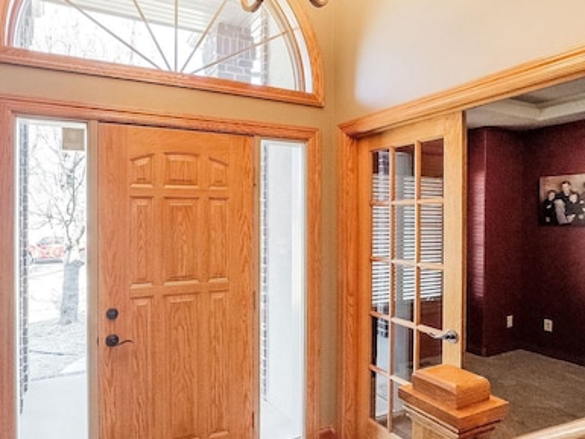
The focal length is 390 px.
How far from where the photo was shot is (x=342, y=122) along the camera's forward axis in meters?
2.69

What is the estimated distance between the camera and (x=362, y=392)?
8.70 feet

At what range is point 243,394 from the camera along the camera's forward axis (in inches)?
96.3

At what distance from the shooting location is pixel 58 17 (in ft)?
6.72

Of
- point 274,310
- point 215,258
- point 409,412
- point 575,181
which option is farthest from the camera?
point 575,181

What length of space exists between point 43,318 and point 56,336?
8.7 inches

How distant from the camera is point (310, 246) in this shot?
105 inches

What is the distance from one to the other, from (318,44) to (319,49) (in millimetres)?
31

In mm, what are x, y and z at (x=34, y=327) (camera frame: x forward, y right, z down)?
(2487, -1800, 750)

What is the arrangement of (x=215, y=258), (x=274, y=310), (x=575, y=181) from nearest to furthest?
(x=215, y=258), (x=274, y=310), (x=575, y=181)

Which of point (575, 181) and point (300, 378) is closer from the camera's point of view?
point (300, 378)

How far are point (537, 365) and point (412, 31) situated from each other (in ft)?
12.8

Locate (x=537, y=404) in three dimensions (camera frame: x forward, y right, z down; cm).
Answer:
(358, 202, 158)

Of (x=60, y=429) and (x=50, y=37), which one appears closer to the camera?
(x=50, y=37)

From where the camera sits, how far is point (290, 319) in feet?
9.77

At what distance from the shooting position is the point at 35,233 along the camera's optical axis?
2.20 m

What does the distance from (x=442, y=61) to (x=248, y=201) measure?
4.19ft

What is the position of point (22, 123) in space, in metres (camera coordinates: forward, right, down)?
(1.89, -1.41, -0.49)

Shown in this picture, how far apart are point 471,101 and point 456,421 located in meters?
1.60

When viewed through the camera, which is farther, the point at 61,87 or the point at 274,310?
the point at 274,310

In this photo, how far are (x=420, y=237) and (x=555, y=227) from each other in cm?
324

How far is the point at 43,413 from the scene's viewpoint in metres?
2.63

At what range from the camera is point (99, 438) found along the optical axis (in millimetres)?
1983
